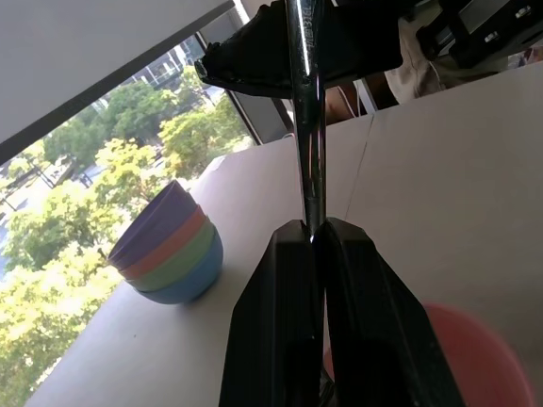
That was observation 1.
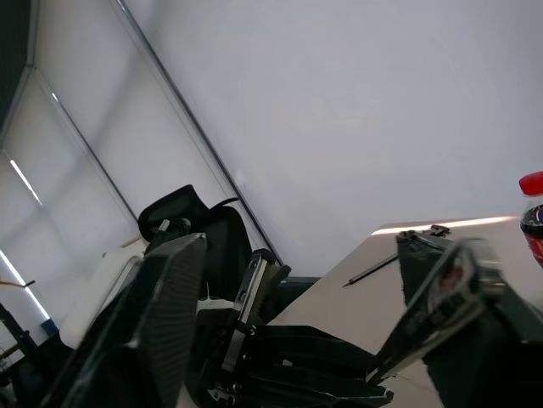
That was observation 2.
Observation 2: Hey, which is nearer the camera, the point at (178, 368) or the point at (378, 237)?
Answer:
It looks like the point at (178, 368) is nearer.
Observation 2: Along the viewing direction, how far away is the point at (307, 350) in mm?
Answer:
Close to 145 mm.
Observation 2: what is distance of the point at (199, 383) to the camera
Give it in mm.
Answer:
I'd say 150 mm.
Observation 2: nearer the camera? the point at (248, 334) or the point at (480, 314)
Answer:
It's the point at (480, 314).
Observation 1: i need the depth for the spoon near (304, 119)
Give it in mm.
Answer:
98 mm from the camera.
